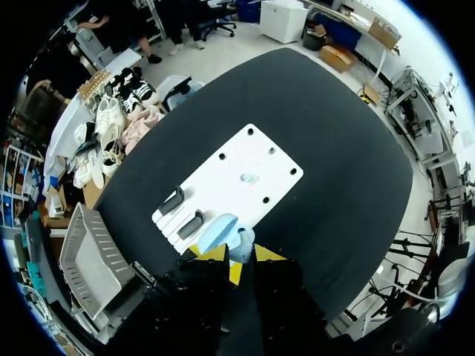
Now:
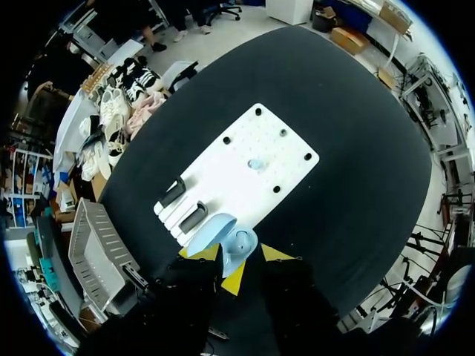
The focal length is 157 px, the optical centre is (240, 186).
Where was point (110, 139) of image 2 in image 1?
[106, 148]
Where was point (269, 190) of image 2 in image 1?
[259, 200]
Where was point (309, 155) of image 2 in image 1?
[295, 170]
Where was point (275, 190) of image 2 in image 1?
[265, 200]
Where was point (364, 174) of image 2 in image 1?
[345, 186]
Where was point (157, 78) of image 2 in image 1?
[153, 91]
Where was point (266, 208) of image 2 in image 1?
[257, 217]
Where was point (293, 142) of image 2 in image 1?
[280, 159]
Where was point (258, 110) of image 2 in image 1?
[250, 130]
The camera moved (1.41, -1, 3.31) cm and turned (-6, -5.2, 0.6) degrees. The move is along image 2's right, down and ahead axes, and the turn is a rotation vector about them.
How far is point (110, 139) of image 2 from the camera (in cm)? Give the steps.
Same point in image 1: (106, 148)
Lens distortion: too large to triangulate
Depth ≈ 48.6 cm
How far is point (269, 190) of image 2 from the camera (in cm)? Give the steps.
Same point in image 1: (259, 200)
Lens distortion: small
Without the rotation = (259, 200) rotated by (6, 5.2, -0.6) degrees = (274, 183)
Shift in y = 183 − 190 = -7 px, too small to triangulate
Depth ≈ 25.9 cm
